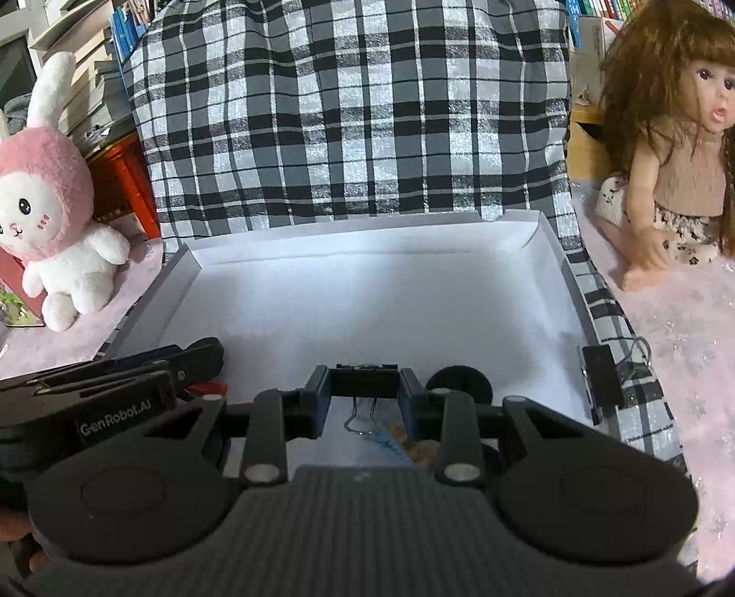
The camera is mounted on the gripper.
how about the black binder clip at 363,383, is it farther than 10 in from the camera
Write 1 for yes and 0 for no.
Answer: 0
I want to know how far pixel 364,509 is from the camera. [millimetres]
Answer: 47 mm
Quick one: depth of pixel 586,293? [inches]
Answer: 7.7 in
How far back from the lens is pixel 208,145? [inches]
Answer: 10.1 in
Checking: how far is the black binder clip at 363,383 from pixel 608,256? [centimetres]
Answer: 22.1 cm
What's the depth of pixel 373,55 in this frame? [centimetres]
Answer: 21.9 cm
